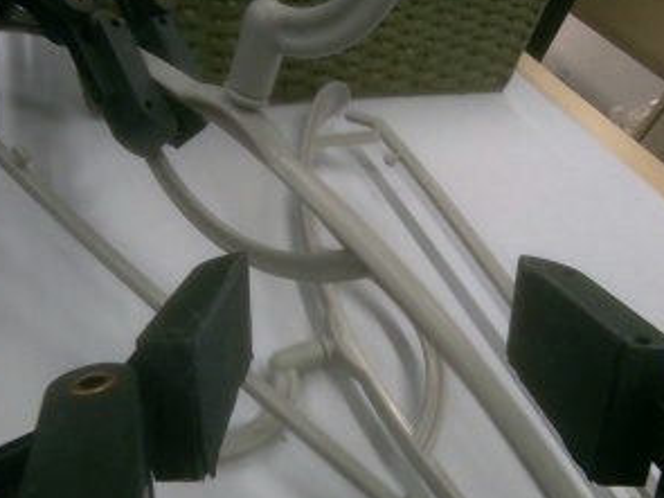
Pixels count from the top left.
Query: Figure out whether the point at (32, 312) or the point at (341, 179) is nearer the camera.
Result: The point at (32, 312).
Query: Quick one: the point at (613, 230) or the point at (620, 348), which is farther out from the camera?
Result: The point at (613, 230).
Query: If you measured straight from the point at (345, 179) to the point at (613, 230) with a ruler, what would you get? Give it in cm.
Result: Around 20.6 centimeters.
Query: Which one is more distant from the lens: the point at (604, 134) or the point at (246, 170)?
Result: The point at (604, 134).
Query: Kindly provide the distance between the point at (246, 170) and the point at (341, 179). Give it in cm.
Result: Around 6.4 centimeters.
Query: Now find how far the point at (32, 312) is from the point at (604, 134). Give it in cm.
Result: Around 52.8 centimeters.
